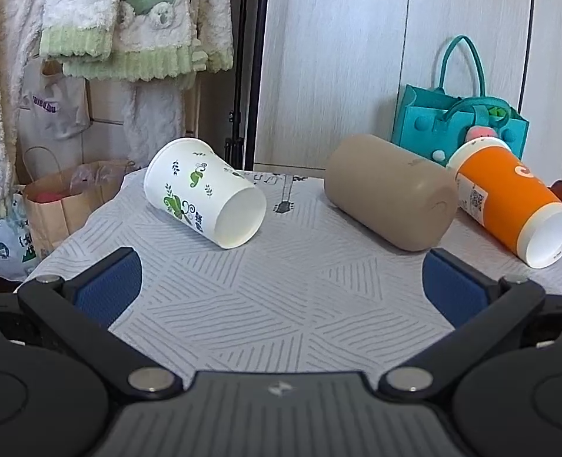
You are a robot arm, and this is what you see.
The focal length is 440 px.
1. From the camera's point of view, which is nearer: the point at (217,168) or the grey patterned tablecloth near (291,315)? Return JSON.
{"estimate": "grey patterned tablecloth near (291,315)"}
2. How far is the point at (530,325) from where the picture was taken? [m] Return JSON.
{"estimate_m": 0.085}
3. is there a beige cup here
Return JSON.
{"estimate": true}
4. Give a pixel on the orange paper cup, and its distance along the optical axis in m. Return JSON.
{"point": [509, 206], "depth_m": 0.347}
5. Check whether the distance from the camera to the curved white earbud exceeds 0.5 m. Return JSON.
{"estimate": null}
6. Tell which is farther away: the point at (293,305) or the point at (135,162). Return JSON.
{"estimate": "point at (135,162)"}
